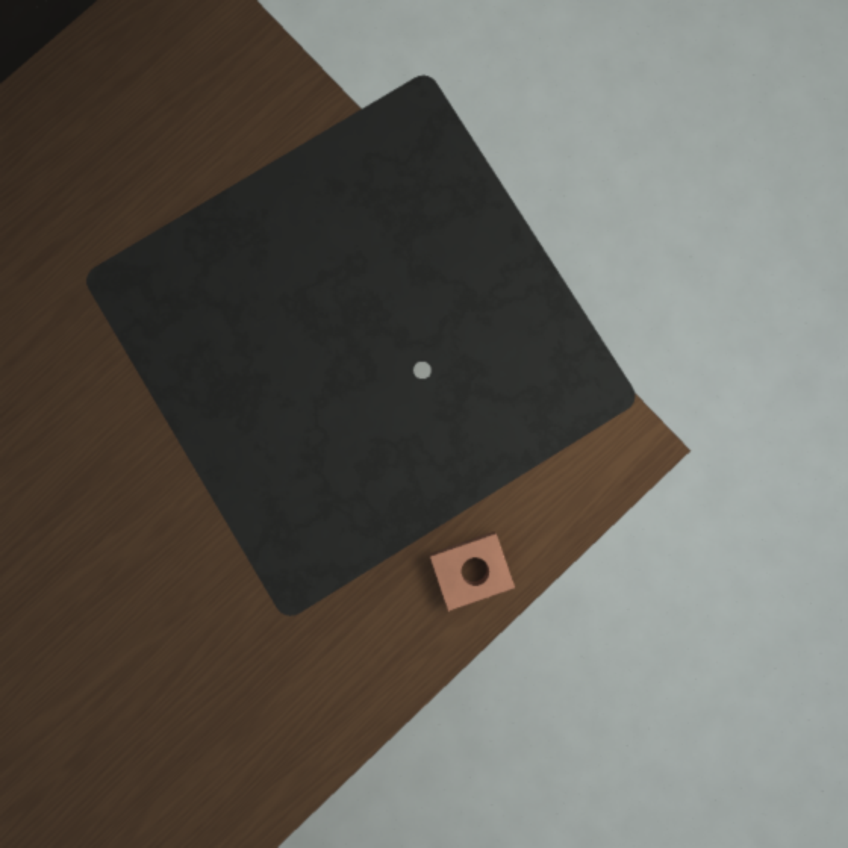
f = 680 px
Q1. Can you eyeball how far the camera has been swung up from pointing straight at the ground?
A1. 4°.

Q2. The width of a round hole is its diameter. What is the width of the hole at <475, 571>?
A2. 1 inch.

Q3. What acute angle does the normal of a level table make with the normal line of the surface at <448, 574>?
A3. 0°.

